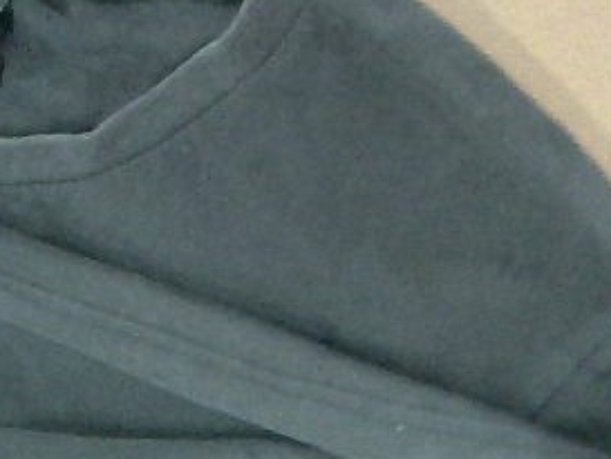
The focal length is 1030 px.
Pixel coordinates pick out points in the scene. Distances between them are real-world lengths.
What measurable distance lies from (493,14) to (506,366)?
0.101 meters

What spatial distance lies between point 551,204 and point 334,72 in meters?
0.071

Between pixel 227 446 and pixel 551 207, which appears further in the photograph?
pixel 227 446

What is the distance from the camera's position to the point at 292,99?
30.0cm

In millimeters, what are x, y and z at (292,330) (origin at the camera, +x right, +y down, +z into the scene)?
(-4, 31, 320)

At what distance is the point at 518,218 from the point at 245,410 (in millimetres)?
100

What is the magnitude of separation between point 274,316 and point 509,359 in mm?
71

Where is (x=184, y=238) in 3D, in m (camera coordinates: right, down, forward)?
(-0.037, 0.003, 0.319)

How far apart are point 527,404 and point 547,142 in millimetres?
78

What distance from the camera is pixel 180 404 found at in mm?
328

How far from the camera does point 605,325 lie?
0.297 metres

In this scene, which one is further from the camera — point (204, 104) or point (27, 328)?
point (27, 328)

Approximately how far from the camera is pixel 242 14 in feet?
0.965

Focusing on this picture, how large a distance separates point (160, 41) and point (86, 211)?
5.9 centimetres

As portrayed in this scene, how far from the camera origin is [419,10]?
0.285 m

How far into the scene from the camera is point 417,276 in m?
0.308

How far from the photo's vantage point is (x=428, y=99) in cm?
29.2

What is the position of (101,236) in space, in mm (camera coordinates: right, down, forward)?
(-64, 2, 325)

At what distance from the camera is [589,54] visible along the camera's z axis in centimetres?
28.1

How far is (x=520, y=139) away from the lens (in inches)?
11.38
